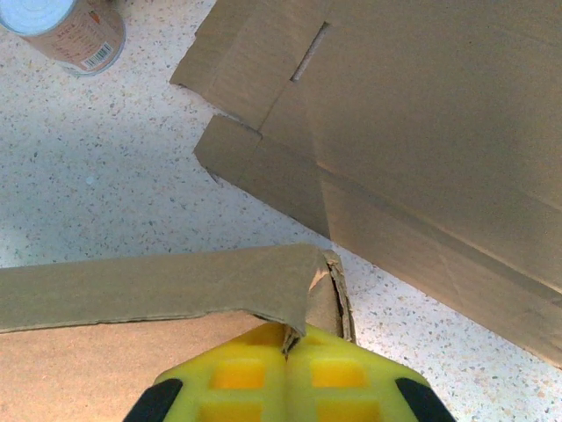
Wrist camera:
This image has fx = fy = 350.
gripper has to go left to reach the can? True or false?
True.
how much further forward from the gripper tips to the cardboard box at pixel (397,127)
~20.6 centimeters.
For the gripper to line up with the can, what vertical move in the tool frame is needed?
8.2 centimeters up.
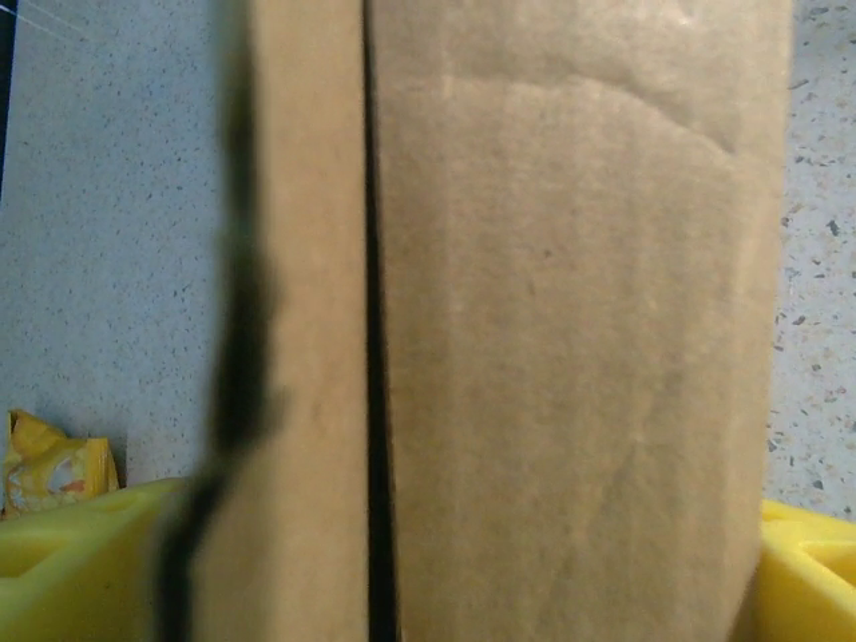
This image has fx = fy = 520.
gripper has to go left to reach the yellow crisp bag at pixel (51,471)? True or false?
True.
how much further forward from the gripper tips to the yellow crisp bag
~17.4 centimeters.
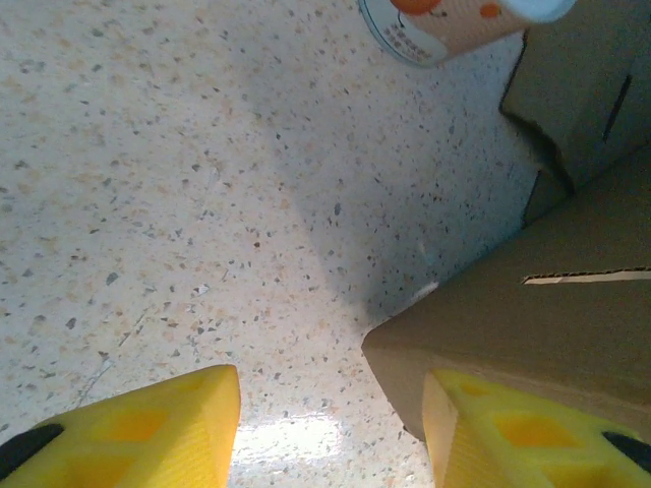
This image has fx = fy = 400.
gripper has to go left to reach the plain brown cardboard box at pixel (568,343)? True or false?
False.
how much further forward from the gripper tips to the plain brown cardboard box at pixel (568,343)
~2.0 centimeters.
